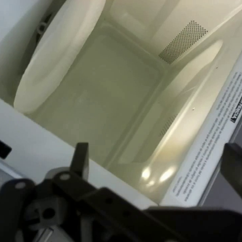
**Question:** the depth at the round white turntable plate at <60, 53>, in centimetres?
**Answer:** It's about 31.7 centimetres away.

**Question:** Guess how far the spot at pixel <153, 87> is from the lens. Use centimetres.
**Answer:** Estimated at 55.4 centimetres.

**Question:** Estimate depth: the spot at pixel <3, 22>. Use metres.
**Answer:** It's about 0.208 metres away.

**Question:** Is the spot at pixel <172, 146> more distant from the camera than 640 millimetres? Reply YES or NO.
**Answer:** NO

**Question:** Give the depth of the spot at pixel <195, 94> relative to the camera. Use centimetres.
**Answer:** Its depth is about 31.2 centimetres.

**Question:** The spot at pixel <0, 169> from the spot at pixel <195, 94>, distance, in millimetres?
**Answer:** Somewhere around 237 millimetres.

